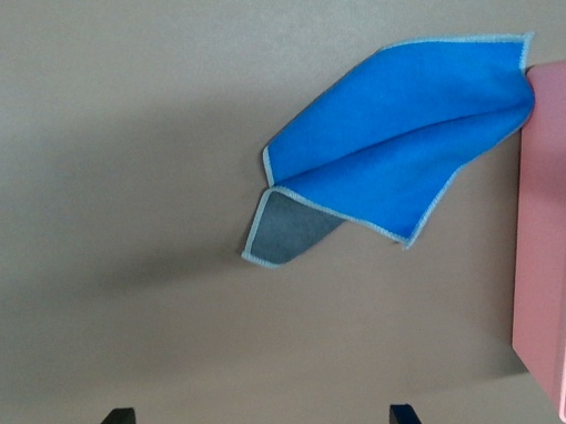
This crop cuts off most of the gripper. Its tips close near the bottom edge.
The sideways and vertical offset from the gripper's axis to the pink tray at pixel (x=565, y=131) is 9 inches to the right and 5 inches up.
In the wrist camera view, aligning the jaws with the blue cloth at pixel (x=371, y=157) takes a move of 3 inches to the right and 5 inches up.
